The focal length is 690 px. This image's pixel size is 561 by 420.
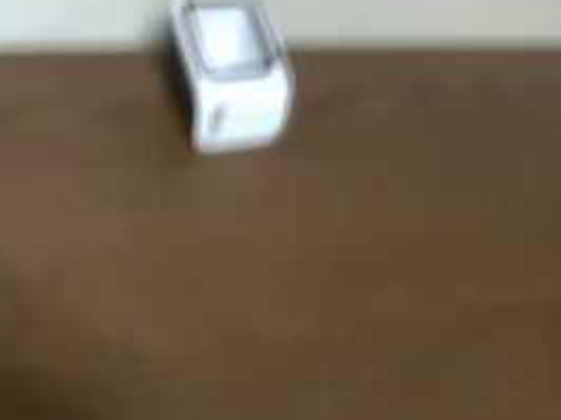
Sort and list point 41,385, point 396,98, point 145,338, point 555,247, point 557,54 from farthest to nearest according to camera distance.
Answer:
point 557,54 > point 396,98 > point 555,247 > point 145,338 > point 41,385

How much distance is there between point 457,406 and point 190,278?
216 mm

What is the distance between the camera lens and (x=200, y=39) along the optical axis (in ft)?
1.98

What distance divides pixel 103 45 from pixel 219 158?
177 millimetres

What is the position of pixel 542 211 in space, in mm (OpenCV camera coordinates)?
(242, 2, 683)

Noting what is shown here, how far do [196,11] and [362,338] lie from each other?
1.031 feet

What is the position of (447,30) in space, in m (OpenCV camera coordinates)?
(0.182, -0.199, 0.815)

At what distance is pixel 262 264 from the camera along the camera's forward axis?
1.808 feet

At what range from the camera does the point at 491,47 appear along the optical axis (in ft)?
2.82

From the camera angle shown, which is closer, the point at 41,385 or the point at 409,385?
the point at 41,385

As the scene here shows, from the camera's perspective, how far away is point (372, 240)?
23.65 inches

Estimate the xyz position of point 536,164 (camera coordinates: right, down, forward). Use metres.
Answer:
(0.251, -0.044, 0.730)

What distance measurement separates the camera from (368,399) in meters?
0.49

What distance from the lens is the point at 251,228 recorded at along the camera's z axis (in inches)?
22.63

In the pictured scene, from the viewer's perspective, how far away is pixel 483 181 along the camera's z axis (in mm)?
691

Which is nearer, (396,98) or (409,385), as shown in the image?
(409,385)

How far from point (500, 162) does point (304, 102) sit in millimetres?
201

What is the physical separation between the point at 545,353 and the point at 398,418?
14.9 cm

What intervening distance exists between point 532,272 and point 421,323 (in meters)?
0.13

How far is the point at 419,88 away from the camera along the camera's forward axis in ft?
2.53

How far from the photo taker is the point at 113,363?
457 millimetres

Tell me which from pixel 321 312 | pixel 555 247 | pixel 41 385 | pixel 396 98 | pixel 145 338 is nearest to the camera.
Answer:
pixel 41 385
